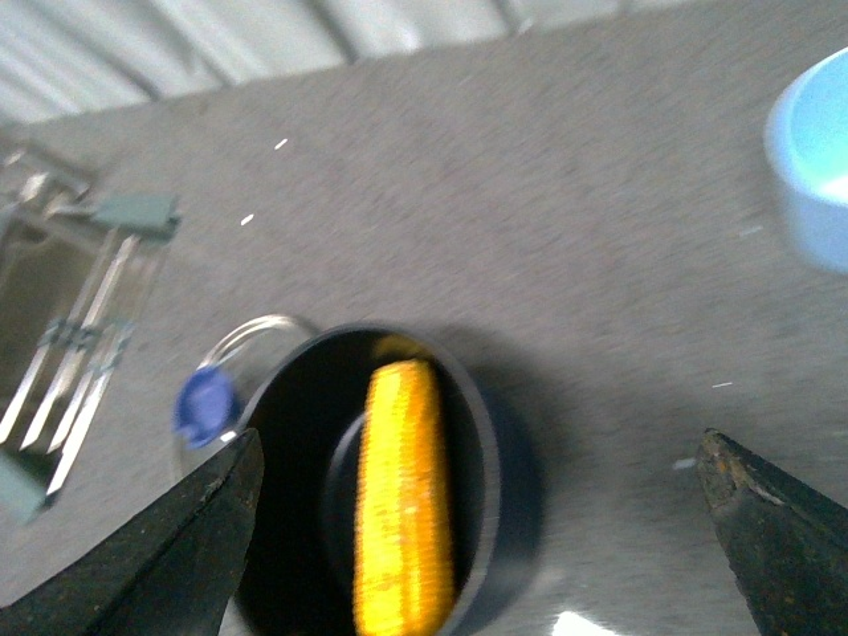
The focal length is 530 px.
**Question:** Estimate how far the corn at (x=404, y=569) sits to the left or right of the gripper tips.
**Answer:** Left by 18 mm.

**Question:** How much does the wrist need to advance for the fingertips to be even with the corn at (x=404, y=569)?
**Answer:** About 90 mm.

**Question:** How much higher or lower than the tool line is the corn at (x=404, y=569), as seen by the wrist camera?
**Answer:** Down by 167 mm.

